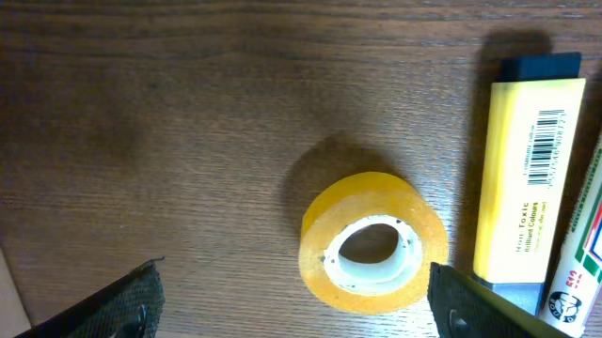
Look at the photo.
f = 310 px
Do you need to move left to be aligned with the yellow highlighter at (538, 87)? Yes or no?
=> No
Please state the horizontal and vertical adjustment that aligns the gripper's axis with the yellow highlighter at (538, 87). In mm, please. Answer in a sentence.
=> To center the yellow highlighter at (538, 87) on the tool axis, the gripper moves 76mm right and 54mm up.
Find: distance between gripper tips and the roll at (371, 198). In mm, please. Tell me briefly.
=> Straight-line range from the fingertips to the roll at (371, 198): 37mm.
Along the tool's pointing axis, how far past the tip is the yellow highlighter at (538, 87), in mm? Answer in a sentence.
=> Depth-wise, along the approach, the yellow highlighter at (538, 87) lies in front of the fingers by 27mm.
